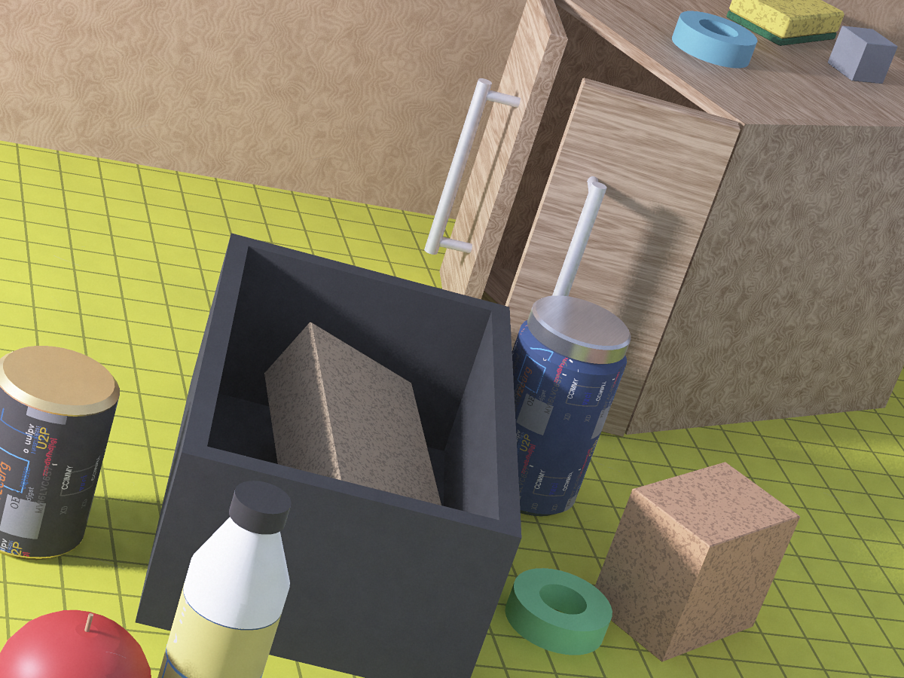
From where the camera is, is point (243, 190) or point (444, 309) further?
point (243, 190)

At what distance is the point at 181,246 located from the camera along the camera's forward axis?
1.705 m

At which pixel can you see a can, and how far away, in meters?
(50, 447), 1.238 meters

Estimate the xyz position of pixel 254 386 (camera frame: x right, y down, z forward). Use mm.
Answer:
(-139, 33, 1509)

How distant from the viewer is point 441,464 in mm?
1515

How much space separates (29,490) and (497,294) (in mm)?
610

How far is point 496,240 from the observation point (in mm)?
1659

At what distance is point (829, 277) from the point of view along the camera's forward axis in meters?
1.682

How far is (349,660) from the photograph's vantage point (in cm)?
126.7

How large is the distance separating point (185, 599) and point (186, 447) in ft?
0.372

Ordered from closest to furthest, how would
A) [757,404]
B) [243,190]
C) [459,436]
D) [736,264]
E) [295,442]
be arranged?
1. [295,442]
2. [459,436]
3. [736,264]
4. [757,404]
5. [243,190]

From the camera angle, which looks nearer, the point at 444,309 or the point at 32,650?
the point at 32,650

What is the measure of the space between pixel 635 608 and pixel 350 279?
298mm

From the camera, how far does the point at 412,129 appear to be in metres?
1.857

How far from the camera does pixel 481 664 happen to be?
1.320 meters

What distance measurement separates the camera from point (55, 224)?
167.5 cm

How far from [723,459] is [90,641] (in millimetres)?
684

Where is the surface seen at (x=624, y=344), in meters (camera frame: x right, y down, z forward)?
(0.116, 0.004, 1.449)
